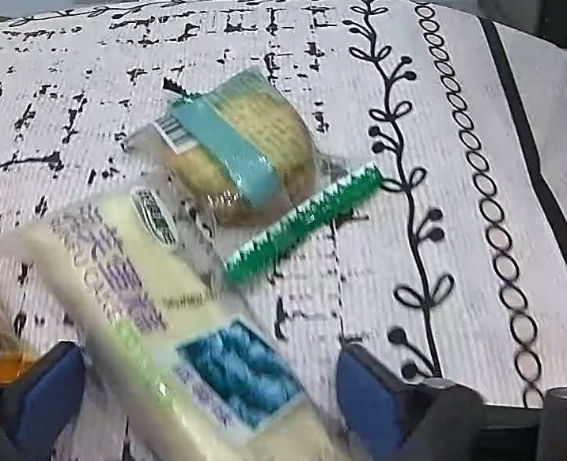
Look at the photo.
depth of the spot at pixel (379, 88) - 23.0 centimeters
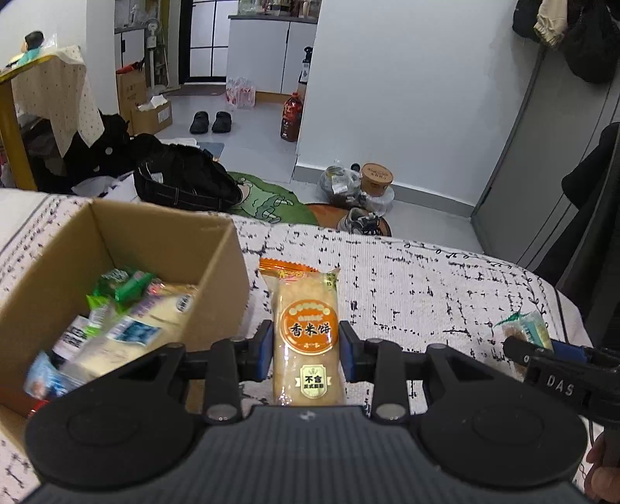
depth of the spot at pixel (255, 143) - 153.0 centimeters
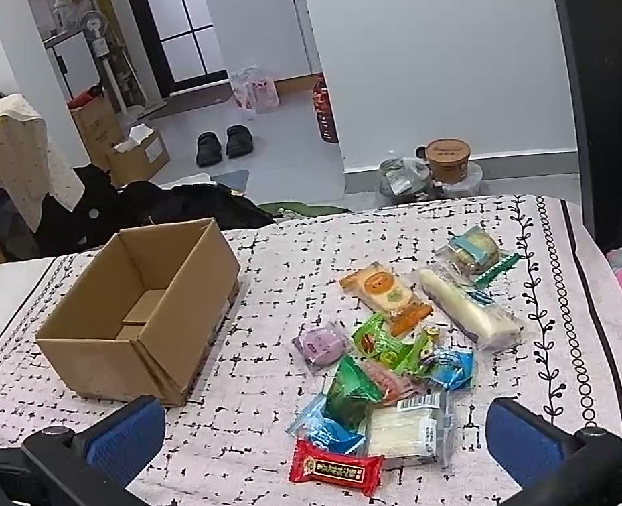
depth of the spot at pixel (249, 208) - 149.8 centimeters
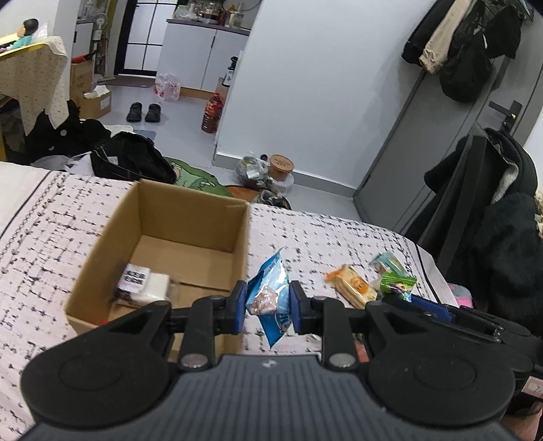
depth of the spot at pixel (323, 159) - 144.3 centimeters
